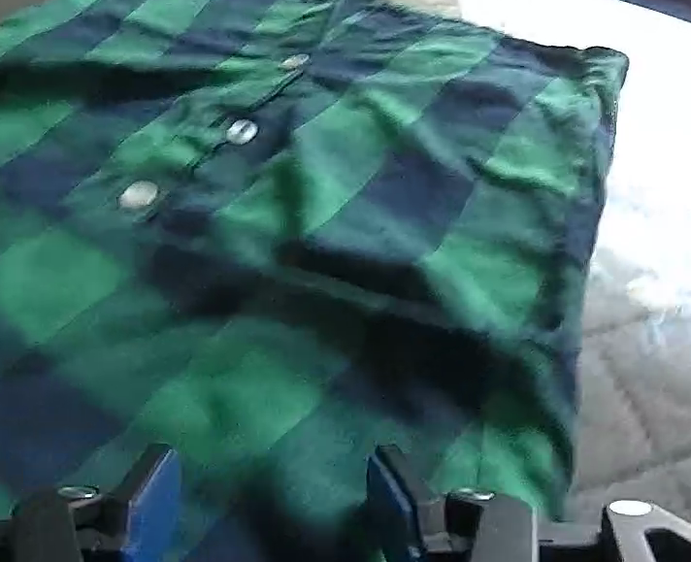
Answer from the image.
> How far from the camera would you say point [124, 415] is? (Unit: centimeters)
18.5
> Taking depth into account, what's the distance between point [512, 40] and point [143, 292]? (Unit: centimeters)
28.9
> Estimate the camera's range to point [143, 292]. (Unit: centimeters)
21.8
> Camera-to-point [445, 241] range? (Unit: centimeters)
26.5
